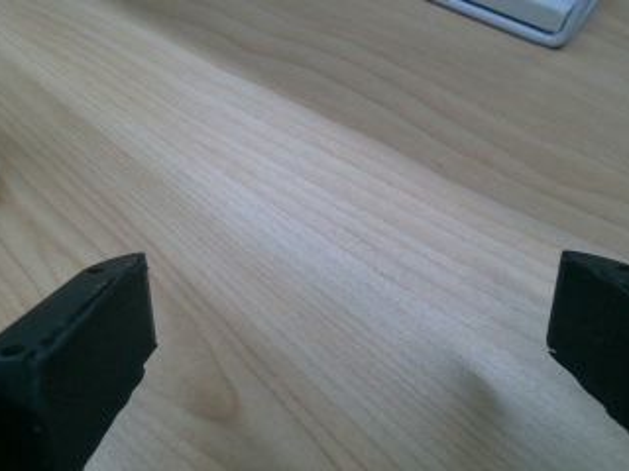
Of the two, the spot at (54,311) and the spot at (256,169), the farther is the spot at (256,169).
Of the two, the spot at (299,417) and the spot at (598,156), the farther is the spot at (598,156).
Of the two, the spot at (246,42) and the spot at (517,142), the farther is the spot at (246,42).
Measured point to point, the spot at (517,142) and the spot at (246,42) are 4.7 in apart.
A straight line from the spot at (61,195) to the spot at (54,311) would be 3.6 in long.
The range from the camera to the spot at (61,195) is 5.5 in.
